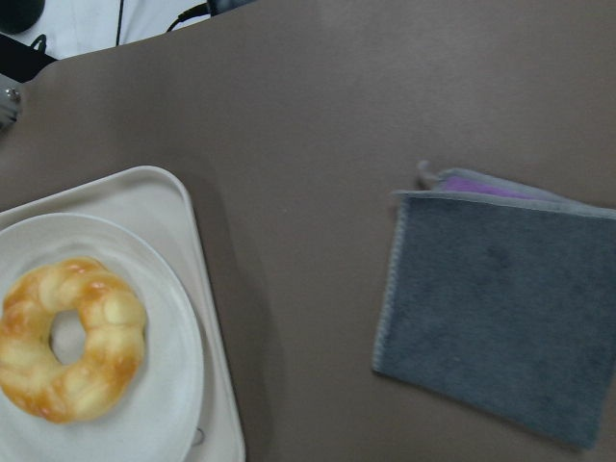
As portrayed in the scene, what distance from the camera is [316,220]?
0.929ft

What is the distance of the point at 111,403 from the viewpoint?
0.275 metres

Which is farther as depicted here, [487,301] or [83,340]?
[83,340]

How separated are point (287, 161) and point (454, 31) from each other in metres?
0.132

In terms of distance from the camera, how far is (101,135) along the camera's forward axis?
0.321 metres

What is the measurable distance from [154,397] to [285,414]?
0.284 feet

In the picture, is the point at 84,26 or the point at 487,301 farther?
the point at 84,26

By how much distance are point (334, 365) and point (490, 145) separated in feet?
0.532

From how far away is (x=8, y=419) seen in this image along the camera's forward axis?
1.001 feet

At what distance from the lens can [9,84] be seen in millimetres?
327

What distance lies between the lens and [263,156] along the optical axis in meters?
0.295

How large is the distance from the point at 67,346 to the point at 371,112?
258 mm

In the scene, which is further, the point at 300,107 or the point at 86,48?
the point at 86,48

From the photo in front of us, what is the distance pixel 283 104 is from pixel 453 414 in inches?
8.58

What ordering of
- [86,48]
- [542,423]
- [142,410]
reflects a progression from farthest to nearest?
[86,48] → [142,410] → [542,423]

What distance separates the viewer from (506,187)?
256 mm

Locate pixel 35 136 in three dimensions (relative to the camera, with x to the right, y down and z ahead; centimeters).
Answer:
(-20.5, -7.0, 33.2)

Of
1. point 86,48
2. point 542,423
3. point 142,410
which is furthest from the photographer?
point 86,48

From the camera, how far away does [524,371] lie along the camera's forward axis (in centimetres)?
24.3

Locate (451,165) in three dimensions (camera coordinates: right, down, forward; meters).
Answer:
(0.086, -0.039, 0.269)

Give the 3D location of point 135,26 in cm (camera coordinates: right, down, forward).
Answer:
(-16.9, -19.7, 43.1)

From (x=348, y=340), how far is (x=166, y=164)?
17.1 cm

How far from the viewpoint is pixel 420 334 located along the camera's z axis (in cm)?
25.6
